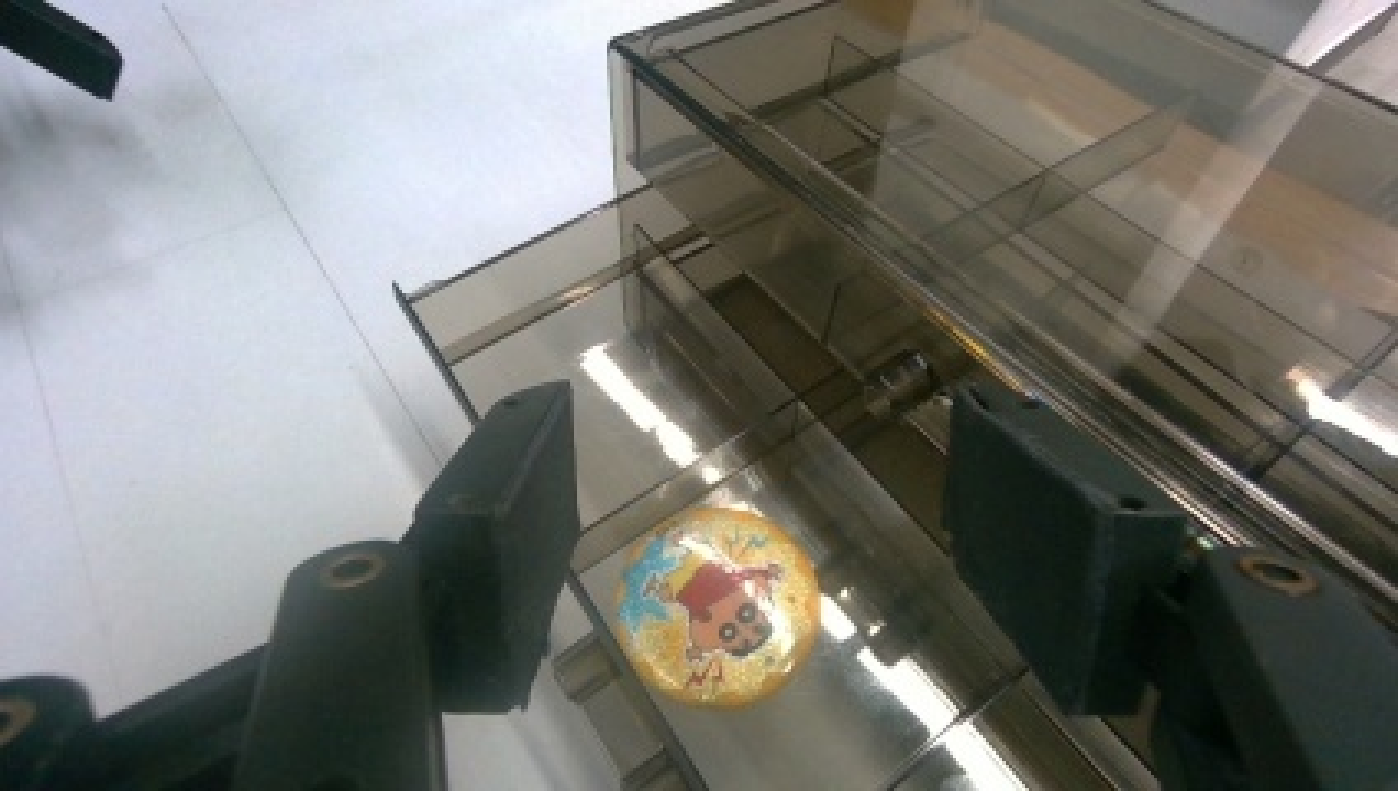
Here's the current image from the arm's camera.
How wide does the round cartoon badge measure? [cm] Round it. Just the number. 4
In this picture, how far from the camera is the round cartoon badge? [cm] Round it. Just the number. 15
